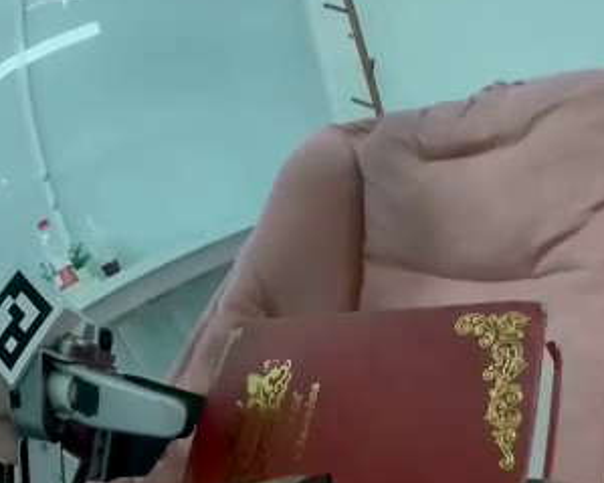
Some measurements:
Question: I'd like the distance from the camera to the point at [299, 112]. Answer in cm. No need to be exact.
Answer: 131 cm

Question: How far does the camera sit from the point at [231, 318]? Answer in cm. No need to be exact.
Answer: 41 cm

Question: How far is the point at [392, 126] from where the picture was taken? Answer in cm. No need to be exact.
Answer: 39 cm

Question: How much distance lies between the point at [582, 318] and the point at [231, 318], point to point? Answer in cm. No need to be exact.
Answer: 40 cm

